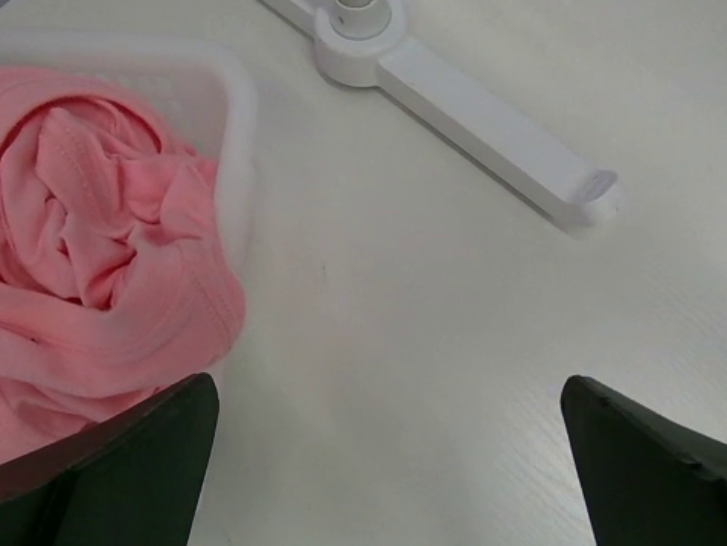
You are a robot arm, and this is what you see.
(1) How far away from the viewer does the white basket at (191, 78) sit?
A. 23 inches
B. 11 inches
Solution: B.
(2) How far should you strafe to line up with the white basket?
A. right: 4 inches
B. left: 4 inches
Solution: B.
